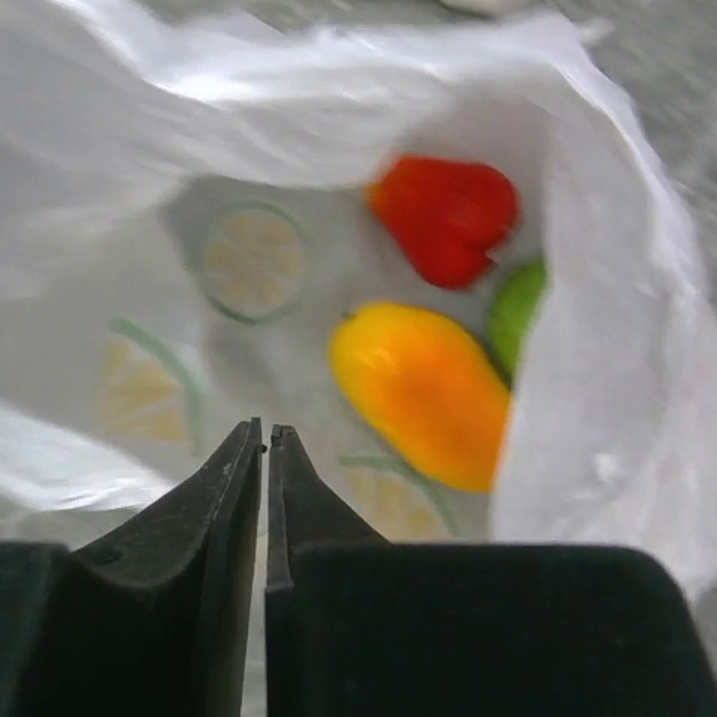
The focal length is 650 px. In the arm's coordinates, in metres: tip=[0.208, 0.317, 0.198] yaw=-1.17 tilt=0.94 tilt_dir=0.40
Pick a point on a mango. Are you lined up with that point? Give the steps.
Mango: pixel (410, 366)
Going straight down, the gripper lands at: (279, 416)
Error right in the image ≈ 0.060 m
Error up in the image ≈ 0.023 m
Image right, in the arm's axes = (cos(yaw), sin(yaw)) = (cos(-1.17), sin(-1.17)) = (0.390, -0.921)
Image up, in the arm's axes = (-sin(yaw), cos(yaw)) = (0.921, 0.390)
Move = error right · image right + error up · image up = 0.060 · (0.390, -0.921) + 0.023 · (0.921, 0.390) = (0.045, -0.046) m
New position = tip + move = (0.208, 0.317) + (0.045, -0.046) = (0.253, 0.271) m
Distance to move = √(0.045² + (-0.046)²) = 0.064 m
Lined up (within 0.02 m)? 0.064 ≥ 0.02, so no
